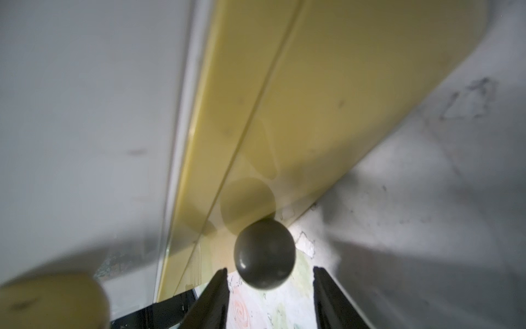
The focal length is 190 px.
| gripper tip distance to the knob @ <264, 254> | 2.6 centimetres |
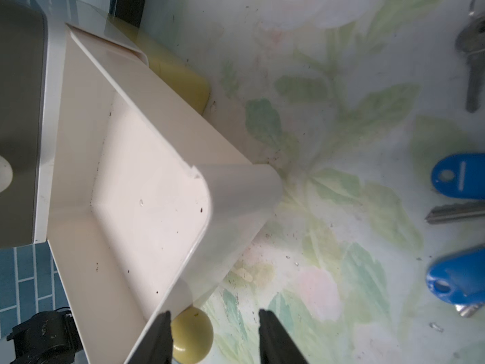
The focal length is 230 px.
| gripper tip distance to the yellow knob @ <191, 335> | 4.7 centimetres |
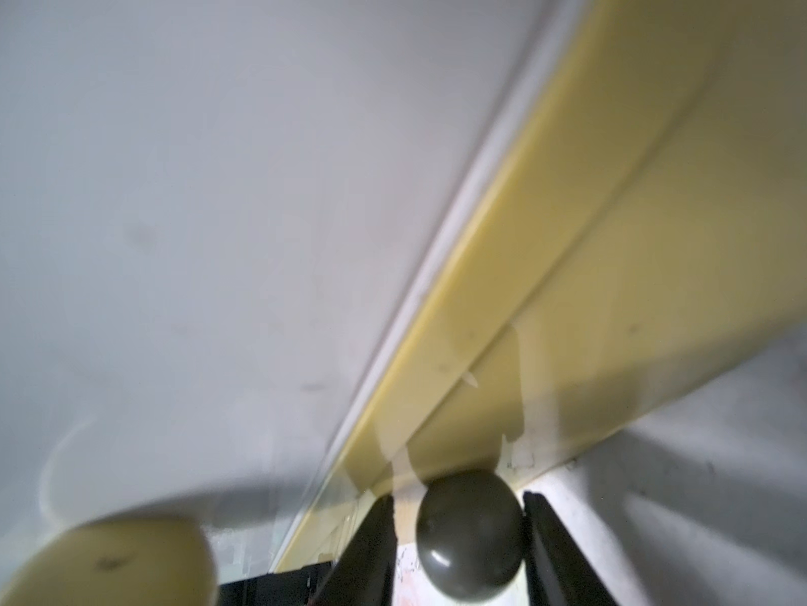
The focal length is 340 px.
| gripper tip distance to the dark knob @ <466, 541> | 1.8 centimetres |
